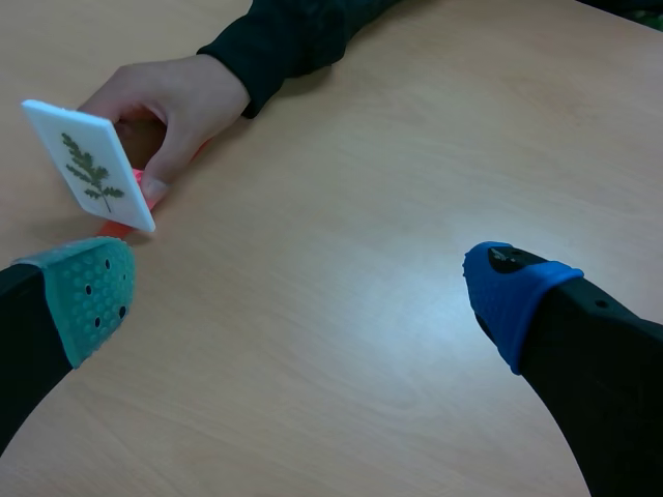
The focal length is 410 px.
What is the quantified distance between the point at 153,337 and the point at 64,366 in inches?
8.00

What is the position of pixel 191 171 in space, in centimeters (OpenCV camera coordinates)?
(-12.2, -6.2, 33.6)

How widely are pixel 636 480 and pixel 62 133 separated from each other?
0.954 ft

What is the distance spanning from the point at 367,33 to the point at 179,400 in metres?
0.392

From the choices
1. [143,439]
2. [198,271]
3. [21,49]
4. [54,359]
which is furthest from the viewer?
[21,49]

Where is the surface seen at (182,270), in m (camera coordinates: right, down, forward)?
(-0.115, 0.018, 0.301)

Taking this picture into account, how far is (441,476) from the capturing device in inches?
9.88

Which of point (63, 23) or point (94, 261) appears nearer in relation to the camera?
point (94, 261)

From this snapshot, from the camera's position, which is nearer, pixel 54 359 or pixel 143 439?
pixel 54 359

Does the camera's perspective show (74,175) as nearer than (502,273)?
No

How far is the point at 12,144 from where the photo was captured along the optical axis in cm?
33.4

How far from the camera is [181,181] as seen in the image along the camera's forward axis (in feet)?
1.087

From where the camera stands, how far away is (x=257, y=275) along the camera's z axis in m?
0.301

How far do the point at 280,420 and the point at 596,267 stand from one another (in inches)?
10.72

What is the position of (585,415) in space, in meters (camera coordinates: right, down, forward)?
(0.047, 0.032, 0.075)

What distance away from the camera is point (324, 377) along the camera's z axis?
27.2 centimetres

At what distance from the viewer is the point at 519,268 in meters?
0.089

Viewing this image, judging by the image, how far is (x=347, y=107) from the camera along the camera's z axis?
0.381 meters

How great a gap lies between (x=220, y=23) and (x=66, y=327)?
0.431 meters

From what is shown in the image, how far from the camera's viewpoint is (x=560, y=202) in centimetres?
35.2

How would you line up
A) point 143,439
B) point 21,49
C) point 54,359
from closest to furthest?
point 54,359 → point 143,439 → point 21,49

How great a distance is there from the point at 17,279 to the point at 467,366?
10.55 inches

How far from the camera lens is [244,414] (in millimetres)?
258
